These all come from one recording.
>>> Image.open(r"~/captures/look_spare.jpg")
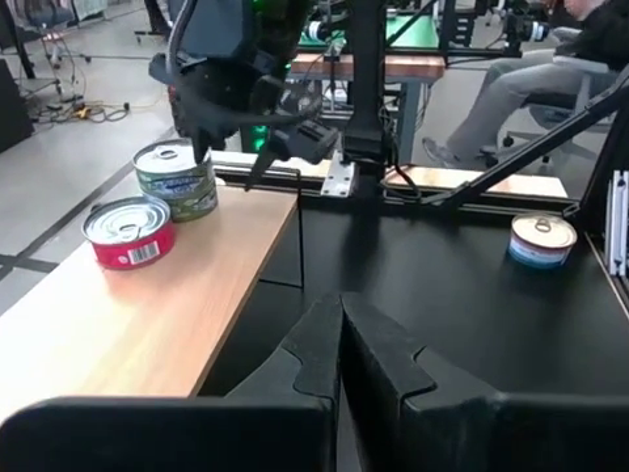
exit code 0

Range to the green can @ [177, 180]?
44.6 centimeters
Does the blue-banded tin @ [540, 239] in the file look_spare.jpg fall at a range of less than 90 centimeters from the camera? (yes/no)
Yes
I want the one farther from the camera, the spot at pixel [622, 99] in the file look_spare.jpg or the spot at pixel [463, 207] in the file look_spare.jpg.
The spot at pixel [463, 207] in the file look_spare.jpg
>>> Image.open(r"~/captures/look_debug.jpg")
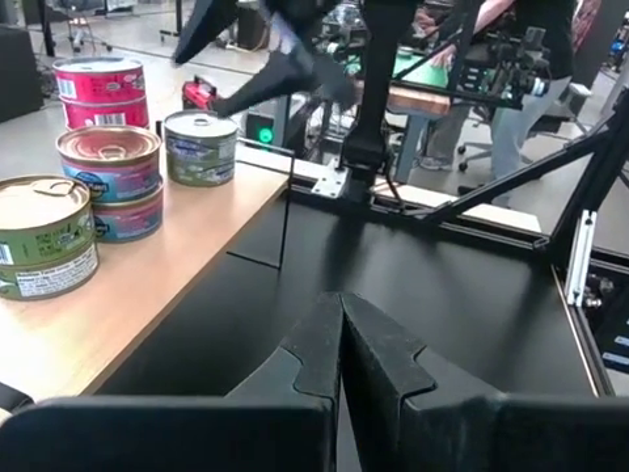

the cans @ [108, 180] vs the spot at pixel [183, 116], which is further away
The spot at pixel [183, 116]
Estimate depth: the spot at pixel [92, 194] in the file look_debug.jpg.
35.6 centimeters
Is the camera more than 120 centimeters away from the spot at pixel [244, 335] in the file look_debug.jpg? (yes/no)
No
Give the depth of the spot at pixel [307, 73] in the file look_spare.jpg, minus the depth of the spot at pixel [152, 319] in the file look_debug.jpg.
140.9 centimeters
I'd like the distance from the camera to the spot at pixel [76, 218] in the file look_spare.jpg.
233.0 centimeters
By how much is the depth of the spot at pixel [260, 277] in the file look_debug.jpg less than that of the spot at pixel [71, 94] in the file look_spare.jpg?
347.7 centimeters
